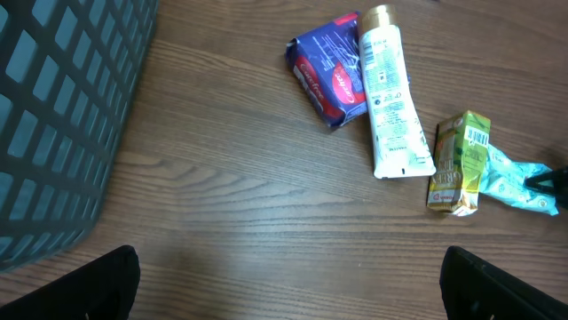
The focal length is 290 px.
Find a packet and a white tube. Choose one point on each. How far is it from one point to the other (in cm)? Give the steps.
Packet: pixel (462, 142), depth: about 37.3 cm
White tube: pixel (403, 156), depth: about 36.2 cm
Offset in the image plane: about 8.5 cm
Depth offset = 37.3 - 36.2 = 1.1 cm
Total distance = sqrt(offset in the image plane^2 + depth offset^2) = sqrt(8.5^2 + 1.1^2) = 8.6 cm
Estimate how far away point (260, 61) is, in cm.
41.2
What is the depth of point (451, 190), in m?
0.374
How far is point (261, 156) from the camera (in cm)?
37.9
